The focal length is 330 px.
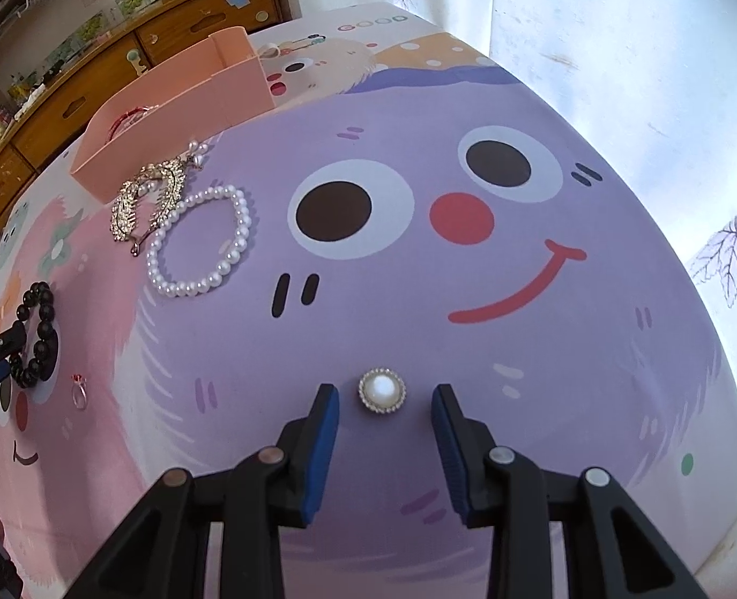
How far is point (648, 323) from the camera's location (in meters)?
0.127

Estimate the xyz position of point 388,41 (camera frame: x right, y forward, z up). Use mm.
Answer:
(16, 249, 254)

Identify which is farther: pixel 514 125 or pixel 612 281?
pixel 514 125

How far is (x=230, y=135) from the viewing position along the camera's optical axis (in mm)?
207

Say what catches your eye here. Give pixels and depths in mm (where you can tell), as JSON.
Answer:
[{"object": "curtain", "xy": [652, 73]}, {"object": "round pearl brooch", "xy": [382, 390], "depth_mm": 126}, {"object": "small ring", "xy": [79, 395]}]

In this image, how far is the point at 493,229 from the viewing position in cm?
15.5

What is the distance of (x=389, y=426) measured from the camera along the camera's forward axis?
0.125 meters

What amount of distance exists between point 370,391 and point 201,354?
0.086 metres

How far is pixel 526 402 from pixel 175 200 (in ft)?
0.760

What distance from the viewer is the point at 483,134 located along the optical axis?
0.183 m

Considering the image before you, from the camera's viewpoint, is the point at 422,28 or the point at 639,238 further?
the point at 422,28

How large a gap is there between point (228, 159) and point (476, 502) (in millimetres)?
230

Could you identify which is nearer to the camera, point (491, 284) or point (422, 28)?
point (491, 284)

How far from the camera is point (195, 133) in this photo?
7.90 inches

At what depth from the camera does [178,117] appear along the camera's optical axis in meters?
0.180

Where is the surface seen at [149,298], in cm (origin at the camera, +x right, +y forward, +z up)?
(-12.8, 16.1, 0.2)

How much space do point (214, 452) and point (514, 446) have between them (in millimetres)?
132

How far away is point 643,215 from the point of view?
152mm
